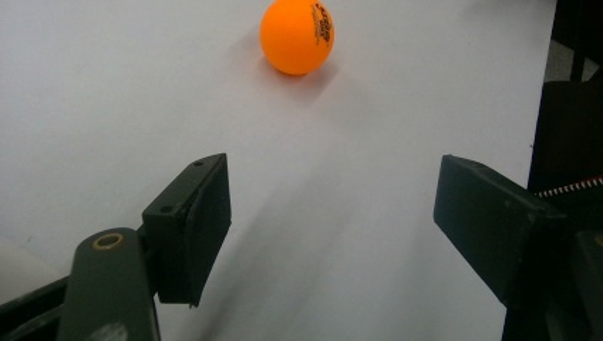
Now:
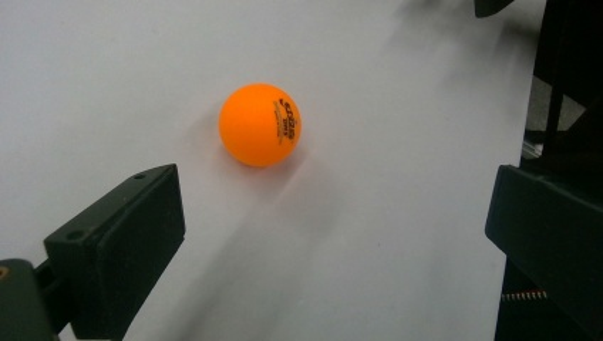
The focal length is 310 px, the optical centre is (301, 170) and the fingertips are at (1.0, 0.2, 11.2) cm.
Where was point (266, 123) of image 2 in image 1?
[304, 25]
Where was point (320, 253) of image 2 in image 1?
[355, 148]
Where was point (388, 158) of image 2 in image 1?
[414, 74]
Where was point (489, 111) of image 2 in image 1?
[510, 42]
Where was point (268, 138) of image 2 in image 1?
[306, 40]
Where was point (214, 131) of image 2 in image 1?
[255, 48]
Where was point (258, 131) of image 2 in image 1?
[296, 34]
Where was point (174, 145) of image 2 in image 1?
[219, 63]
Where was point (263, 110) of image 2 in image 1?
[301, 12]
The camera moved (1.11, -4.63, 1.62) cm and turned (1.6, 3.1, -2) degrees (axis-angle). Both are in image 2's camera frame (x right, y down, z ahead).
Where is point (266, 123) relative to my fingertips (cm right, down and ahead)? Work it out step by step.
Same point in image 1: (304, 25)
Lens distortion: small
With the camera's turn undone = (304, 25) rotated by (-1.6, -3.1, 2) degrees = (292, 35)
Parallax in y = 35 - 123 = -88 px
Pixels from centre = 35 - 170 = -135 px
Depth = (focal length · move down - pixels from centre · move ahead) / parallax = (310 · (-4.63) - (-135) · 1.62) / (-88) = (-1435.3 - (-218.7)) / (-88) = -1216.6 / (-88) = 13.8 cm
Right of the camera = (x - centre x) · depth / focal length = (266 - 301) · 13.8 / 310 = -1.6 cm
Down from the camera = (y - centre y) · depth / focal length = (123 - 170) · 13.8 / 310 = -2.1 cm
From the fingertips = (right, down, depth) - fingertips = (-1.6, -2.1, 13.8) - (1.0, 0.2, 11.2) = (-2.6, -2.3, 2.6) cm
Between the fingers? no
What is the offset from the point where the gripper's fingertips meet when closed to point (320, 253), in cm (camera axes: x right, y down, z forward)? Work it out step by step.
Same point in image 1: (355, 148)
Lens distortion: small
With the camera's turn undone = (355, 148) rotated by (-1.6, -3.1, 2) degrees = (338, 158)
Parallax in y = 158 - 253 = -95 px
Pixels from centre = 158 - 170 = -12 px
Depth = (focal length · move down - pixels from centre · move ahead) / parallax = (310 · (-4.63) - (-12) · 1.62) / (-95) = (-1435.3 - (-19.44)) / (-95) = -1415.86 / (-95) = 14.9 cm
Right of the camera = (x - centre x) · depth / focal length = (320 - 301) · 14.9 / 310 = 0.9 cm
Down from the camera = (y - centre y) · depth / focal length = (253 - 170) · 14.9 / 310 = 4.0 cm
From the fingertips = (right, down, depth) - fingertips = (0.9, 4.0, 14.9) - (1.0, 0.2, 11.2) = (-0.1, 3.8, 3.7) cm
Between the fingers? no
